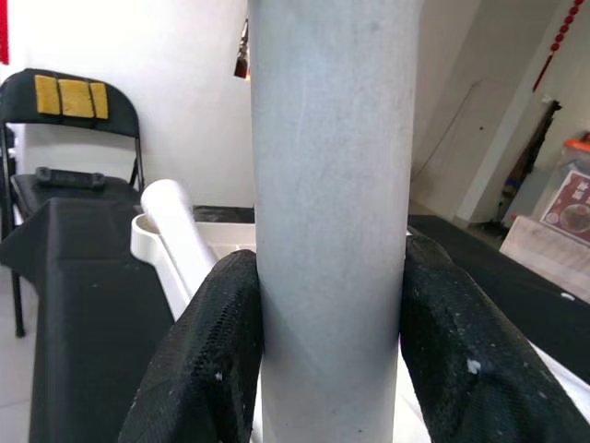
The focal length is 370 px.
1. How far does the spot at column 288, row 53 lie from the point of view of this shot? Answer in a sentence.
The spot at column 288, row 53 appears at a camera distance of 6.6 cm.
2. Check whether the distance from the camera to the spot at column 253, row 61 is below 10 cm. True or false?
True
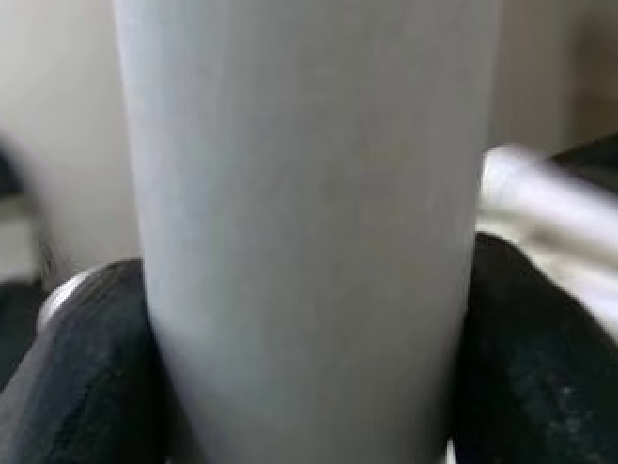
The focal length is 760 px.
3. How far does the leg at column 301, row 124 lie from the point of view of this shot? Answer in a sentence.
The leg at column 301, row 124 appears at a camera distance of 6.1 cm.
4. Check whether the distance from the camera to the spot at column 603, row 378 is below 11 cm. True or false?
True
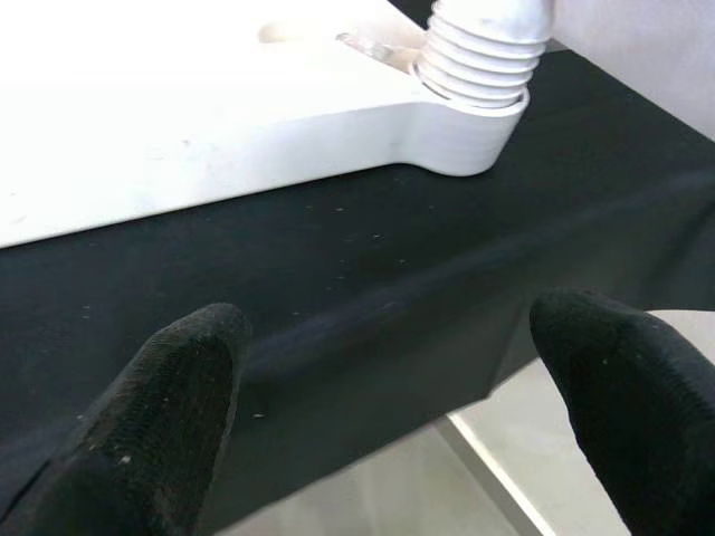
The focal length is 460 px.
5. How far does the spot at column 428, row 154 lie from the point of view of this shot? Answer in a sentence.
The spot at column 428, row 154 appears at a camera distance of 21.0 cm.
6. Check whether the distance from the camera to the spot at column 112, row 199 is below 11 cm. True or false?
False
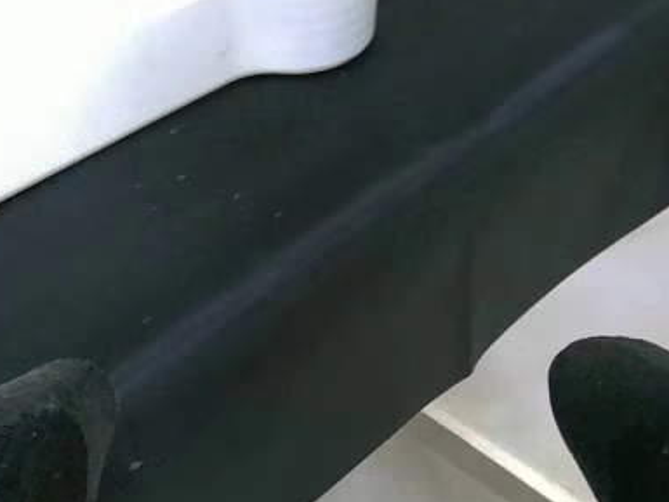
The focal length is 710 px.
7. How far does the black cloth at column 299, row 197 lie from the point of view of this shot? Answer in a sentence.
The black cloth at column 299, row 197 appears at a camera distance of 21.3 cm.
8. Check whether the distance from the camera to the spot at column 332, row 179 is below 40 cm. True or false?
True
